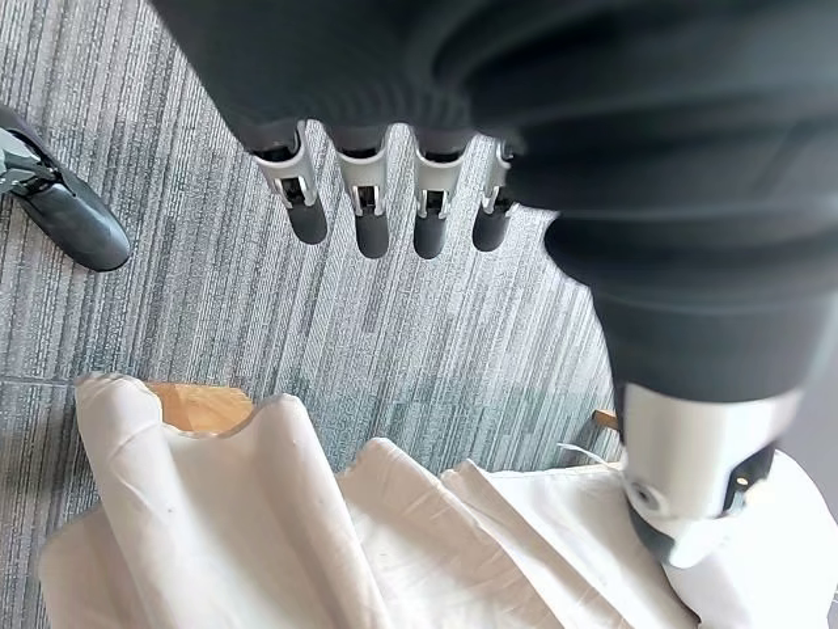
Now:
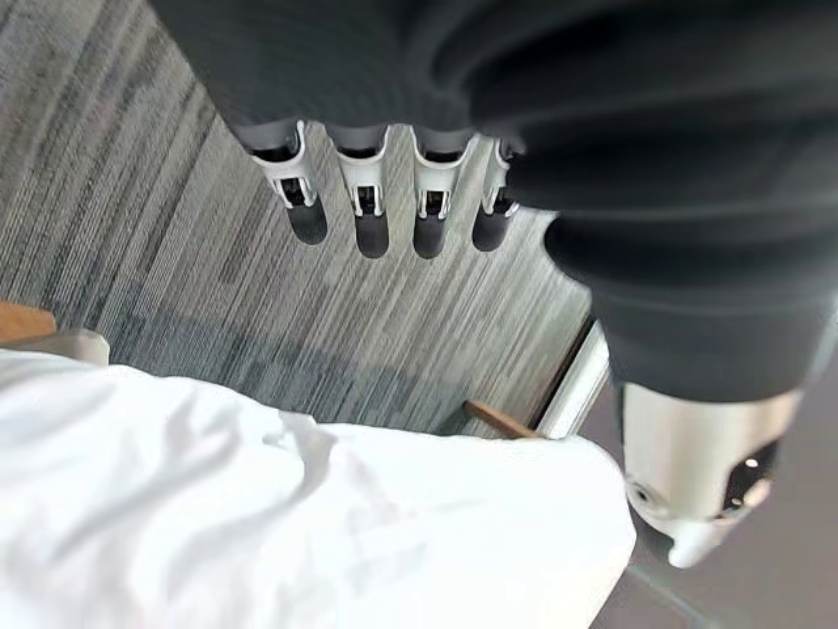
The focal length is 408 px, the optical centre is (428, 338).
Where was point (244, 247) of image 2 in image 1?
[378, 294]
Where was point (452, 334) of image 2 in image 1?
[572, 342]
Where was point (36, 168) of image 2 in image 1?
[215, 262]
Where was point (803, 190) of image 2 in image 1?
on the gripper
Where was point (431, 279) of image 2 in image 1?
[546, 288]
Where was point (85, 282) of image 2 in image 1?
[262, 355]
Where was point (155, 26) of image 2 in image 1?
hidden
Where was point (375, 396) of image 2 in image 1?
[505, 420]
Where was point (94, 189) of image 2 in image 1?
[261, 270]
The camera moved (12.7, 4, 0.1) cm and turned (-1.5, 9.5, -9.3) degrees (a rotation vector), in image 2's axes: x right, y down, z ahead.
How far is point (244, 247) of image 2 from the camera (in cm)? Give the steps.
Match in image 1: (378, 294)
Lens distortion: small
Without the rotation = (378, 294) rotated by (1.5, -9.5, 9.3) degrees = (316, 268)
Disparity in x = 316 - 244 = 72 px
Pixels from centre = 316 - 428 = -112 px
Depth = (focal length × move right - pixels from centre × move ahead) / disparity = (408 × 12.7 - (-112) × 0.1) / 72 = (5181.6 - (-11.2)) / 72 = 5192.8 / 72 = 72.1 cm
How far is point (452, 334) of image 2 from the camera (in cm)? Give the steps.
Match in image 1: (572, 342)
Lens distortion: small
Without the rotation = (572, 342) rotated by (1.5, -9.5, 9.3) degrees = (498, 348)
Disparity in x = 498 - 452 = 46 px
Pixels from centre = 498 - 428 = 70 px
Depth = (focal length × move right - pixels from centre × move ahead) / disparity = (408 × 12.7 - 70 × 0.1) / 46 = (5181.6 - 7) / 46 = 5174.6 / 46 = 112.5 cm
